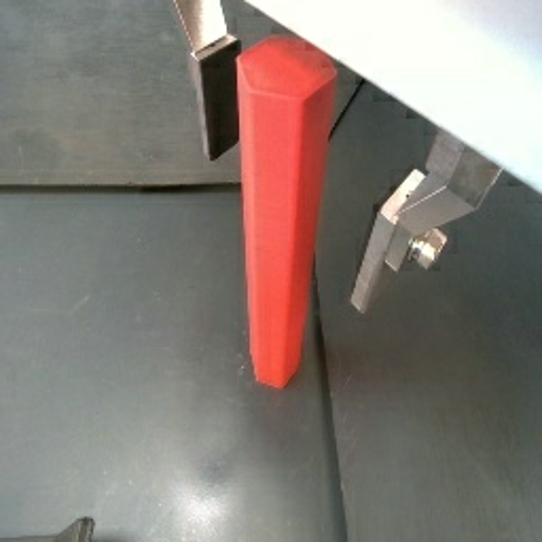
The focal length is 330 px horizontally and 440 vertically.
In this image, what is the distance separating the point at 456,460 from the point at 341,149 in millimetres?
192

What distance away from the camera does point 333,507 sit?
18.1 cm

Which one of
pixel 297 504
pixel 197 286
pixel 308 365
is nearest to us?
pixel 297 504

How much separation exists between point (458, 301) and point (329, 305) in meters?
0.081

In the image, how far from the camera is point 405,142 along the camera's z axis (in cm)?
22.5

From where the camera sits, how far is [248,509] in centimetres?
18.1

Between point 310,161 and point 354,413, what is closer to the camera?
point 310,161

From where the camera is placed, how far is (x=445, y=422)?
0.150 metres

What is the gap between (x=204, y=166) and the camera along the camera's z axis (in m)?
0.295

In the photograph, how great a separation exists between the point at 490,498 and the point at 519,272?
2.94 inches

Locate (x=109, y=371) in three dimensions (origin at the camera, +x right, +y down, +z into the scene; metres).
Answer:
(-0.104, 0.049, 0.220)

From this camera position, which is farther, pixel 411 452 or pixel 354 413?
pixel 354 413

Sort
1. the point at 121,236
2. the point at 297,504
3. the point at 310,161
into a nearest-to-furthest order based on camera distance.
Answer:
the point at 310,161 < the point at 297,504 < the point at 121,236

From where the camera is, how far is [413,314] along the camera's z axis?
0.585 feet

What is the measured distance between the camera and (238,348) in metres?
0.228

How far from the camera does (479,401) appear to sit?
0.469 ft

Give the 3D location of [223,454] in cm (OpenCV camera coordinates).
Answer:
(-2.4, 8.0, 19.5)

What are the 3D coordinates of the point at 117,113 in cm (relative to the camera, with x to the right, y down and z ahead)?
(-12.9, -10.5, 28.8)

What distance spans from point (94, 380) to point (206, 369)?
74mm

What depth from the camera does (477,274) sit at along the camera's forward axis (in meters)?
0.162

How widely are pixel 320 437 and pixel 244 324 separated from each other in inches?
3.03

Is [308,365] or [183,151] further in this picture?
[183,151]

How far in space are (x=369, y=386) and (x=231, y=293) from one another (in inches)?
4.43
